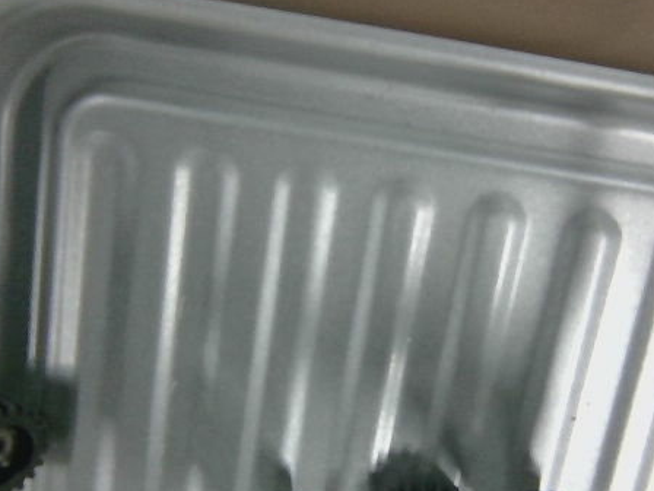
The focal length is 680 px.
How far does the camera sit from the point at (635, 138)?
About 13.8 cm
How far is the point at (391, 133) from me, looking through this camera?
About 14.0 cm
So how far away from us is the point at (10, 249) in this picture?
About 14.5 cm
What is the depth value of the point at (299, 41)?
About 13.3 cm
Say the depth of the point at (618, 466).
About 15.0 cm
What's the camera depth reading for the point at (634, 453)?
About 15.0 cm
